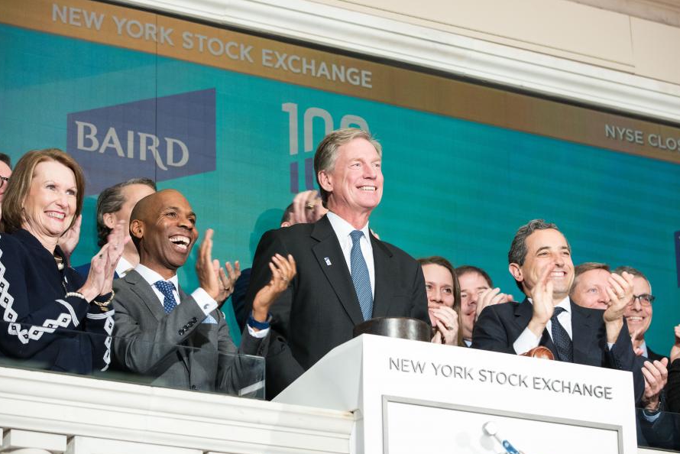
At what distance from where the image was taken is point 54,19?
226 inches

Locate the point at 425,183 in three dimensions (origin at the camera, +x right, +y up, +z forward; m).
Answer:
(0.41, 0.21, 6.47)

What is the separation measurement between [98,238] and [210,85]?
1.00 metres

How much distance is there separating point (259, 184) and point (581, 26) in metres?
2.18

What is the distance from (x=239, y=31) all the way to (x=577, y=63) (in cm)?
188

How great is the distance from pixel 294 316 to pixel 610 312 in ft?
3.95

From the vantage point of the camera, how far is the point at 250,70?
243 inches

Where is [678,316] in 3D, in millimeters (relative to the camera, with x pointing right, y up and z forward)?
(1716, -456, 6852)

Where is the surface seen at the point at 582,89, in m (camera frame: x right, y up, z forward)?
(1.26, 0.71, 7.04)

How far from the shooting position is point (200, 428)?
12.1 ft

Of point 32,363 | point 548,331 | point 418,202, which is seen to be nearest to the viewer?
point 32,363

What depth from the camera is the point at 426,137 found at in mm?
6554

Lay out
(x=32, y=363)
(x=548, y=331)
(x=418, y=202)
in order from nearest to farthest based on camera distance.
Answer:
1. (x=32, y=363)
2. (x=548, y=331)
3. (x=418, y=202)

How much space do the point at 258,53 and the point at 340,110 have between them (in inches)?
18.5

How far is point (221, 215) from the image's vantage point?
19.3 ft

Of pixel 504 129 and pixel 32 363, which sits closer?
pixel 32 363

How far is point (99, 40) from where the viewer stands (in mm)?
5847

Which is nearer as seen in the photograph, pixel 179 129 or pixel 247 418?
pixel 247 418

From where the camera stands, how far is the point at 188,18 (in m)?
6.13

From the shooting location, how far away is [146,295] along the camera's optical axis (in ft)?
14.8

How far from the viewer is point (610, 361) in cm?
485

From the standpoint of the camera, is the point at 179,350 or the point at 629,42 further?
the point at 629,42

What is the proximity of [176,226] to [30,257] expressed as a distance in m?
0.98
